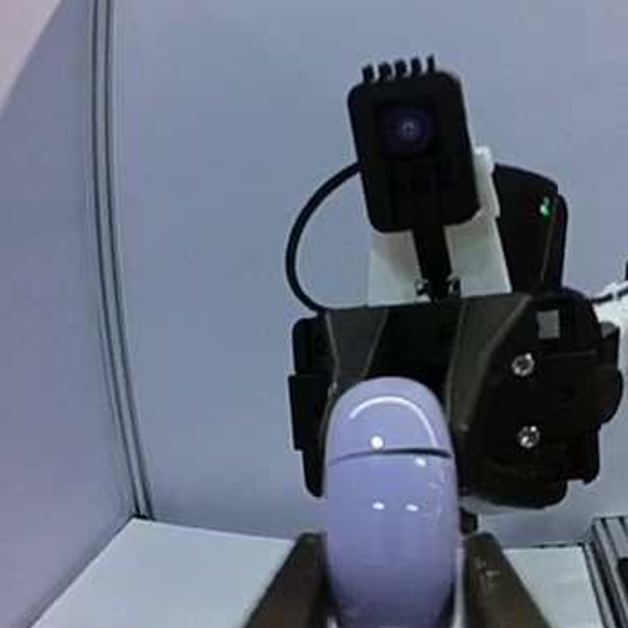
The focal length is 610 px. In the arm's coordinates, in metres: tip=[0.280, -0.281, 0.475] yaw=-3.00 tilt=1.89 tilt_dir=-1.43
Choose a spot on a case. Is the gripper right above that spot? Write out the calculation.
Case: at (389, 522)
Going straight down, the gripper lands at: (395, 561)
Gap right in the image ~ 0.000 m
Gap up in the image ~ -0.010 m (measured in the arm's xy plane; from this camera angle, the point appears above the landing spot)
Image right, in the arm's axes = (cos(yaw), sin(yaw)) = (cos(-3.00), sin(-3.00)) = (-0.990, -0.141)
Image up, in the arm's axes = (-sin(yaw), cos(yaw)) = (0.141, -0.990)
Move = gap right * image right + gap up * image up = 0.000 * (-0.990, -0.141) + (-0.010) * (0.141, -0.990) = (-0.001, 0.010) m
Goal = tip + move = (0.280, -0.281) + (-0.001, 0.010) = (0.279, -0.271) m
Distance to move = sqrt((-0.001)**2 + 0.010**2) = 0.010 m
Lined up (within 0.02 m)? 0.010 < 0.02, so yes
